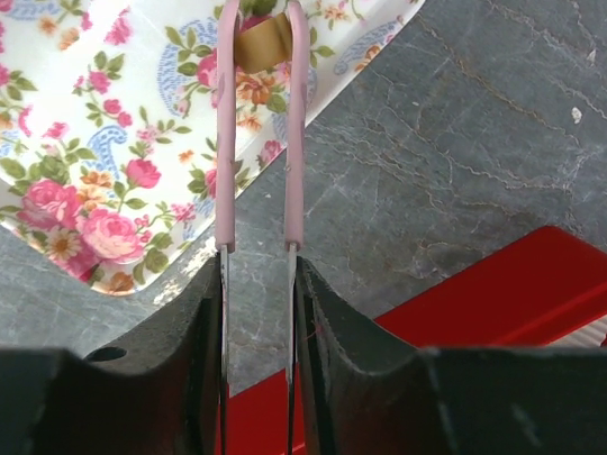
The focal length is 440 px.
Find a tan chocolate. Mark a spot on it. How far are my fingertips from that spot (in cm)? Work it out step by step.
Where the fingertips would meet: at (259, 268), depth ≈ 14.9 cm
Tan chocolate: at (259, 41), depth ≈ 15.2 cm
Forward = object depth − fingertip depth = 15.2 − 14.9 = 0.3 cm
Right of the fingertips ≈ 0.0 cm
Down from the fingertips ≈ -7.8 cm
Straight-line distance = √(forward² + right² + down²) = √(0.3² + 0.0² + (-7.8)²) = 7.8 cm
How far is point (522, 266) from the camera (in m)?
0.22
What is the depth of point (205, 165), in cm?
20.8
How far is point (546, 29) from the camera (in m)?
0.20
